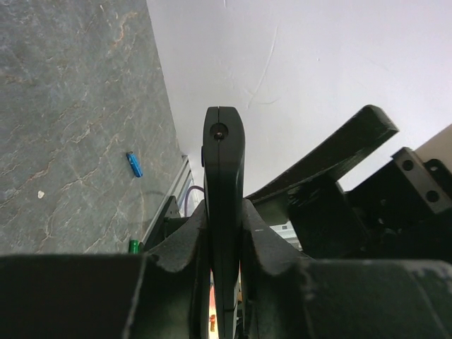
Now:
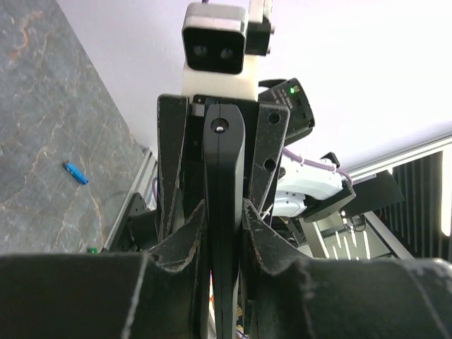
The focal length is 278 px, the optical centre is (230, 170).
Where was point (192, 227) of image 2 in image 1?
on the gripper
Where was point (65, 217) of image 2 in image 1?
[119, 204]
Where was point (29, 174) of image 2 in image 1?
[103, 156]
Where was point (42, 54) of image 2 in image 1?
[130, 49]
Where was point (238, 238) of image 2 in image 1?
on the gripper
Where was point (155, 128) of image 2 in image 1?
[198, 139]
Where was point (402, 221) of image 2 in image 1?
hidden
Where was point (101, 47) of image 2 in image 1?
[172, 54]
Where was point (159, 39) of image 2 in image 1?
[227, 59]
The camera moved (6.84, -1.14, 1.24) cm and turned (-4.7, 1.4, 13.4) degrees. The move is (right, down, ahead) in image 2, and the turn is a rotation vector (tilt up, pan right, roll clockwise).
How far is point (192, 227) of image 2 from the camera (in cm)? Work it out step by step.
Same point in image 1: it moves with the camera, so can't triangulate
Estimated depth ≈ 10.5 cm
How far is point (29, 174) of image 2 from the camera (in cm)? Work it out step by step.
Same point in image 1: (103, 156)
Lens distortion: small
Corrected for the turn = (103, 156) rotated by (4.7, -1.4, -13.4) degrees = (92, 164)
Disparity in x = 92 - 29 = 63 px
Pixels from centre = 92 - 230 = -138 px
Depth = (focal length * move right - pixels from centre * move ahead) / disparity = (278 * 6.84 - (-138) * 1.24) / 63 = (1901.52 - (-171.12)) / 63 = 2072.64 / 63 = 32.9 cm
